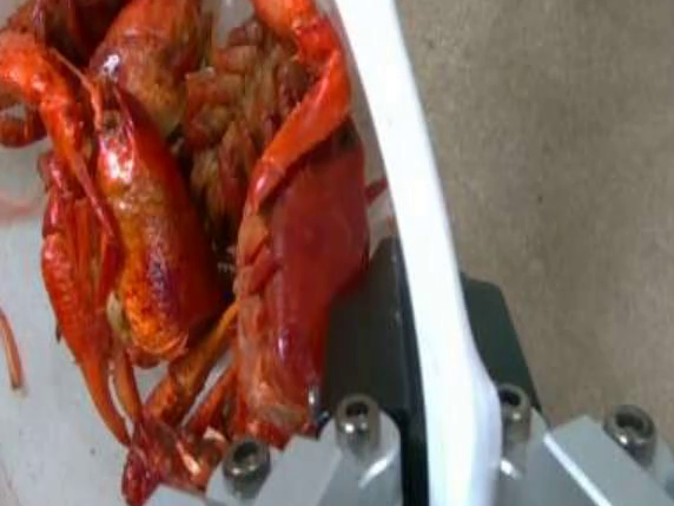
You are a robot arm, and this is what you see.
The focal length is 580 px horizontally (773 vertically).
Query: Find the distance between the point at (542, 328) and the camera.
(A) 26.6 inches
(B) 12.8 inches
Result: (A)
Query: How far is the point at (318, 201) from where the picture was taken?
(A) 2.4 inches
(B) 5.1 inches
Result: (B)
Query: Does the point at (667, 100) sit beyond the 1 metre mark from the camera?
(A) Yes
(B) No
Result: (B)
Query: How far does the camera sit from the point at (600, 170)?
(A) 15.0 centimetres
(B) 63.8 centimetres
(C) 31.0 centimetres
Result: (B)
